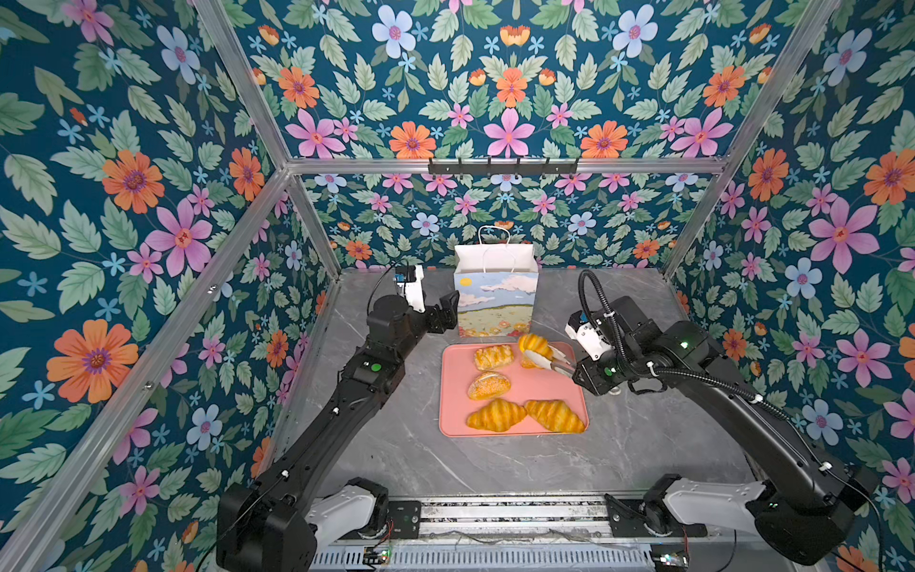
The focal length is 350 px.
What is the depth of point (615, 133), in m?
0.893
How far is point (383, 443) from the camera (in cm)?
87.0
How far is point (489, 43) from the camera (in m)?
0.737
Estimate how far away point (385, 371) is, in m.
0.559
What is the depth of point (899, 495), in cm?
58.2
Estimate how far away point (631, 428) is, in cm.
88.5
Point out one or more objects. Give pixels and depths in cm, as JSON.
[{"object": "black hook rail", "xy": [489, 168], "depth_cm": 94.0}, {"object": "aluminium cage frame", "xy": [100, 441], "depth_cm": 48.5}]
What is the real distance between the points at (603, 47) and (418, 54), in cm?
39.6
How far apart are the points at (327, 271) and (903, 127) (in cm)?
142.0
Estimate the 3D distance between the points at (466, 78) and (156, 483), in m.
0.999
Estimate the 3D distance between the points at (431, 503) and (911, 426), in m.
0.880
